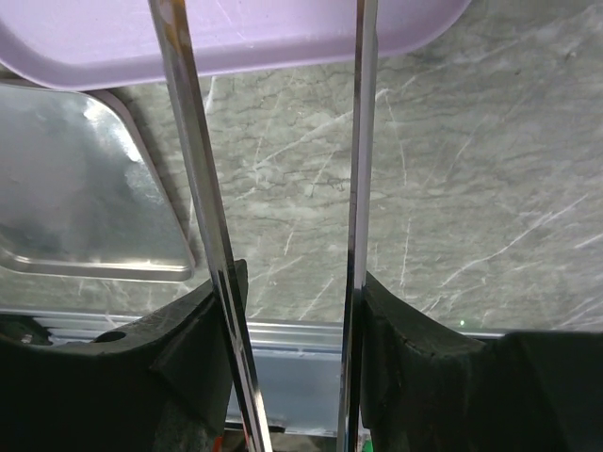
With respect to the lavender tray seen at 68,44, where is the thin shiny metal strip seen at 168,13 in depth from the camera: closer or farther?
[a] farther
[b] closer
b
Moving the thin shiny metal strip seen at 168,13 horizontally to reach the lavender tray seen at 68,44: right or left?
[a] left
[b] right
a
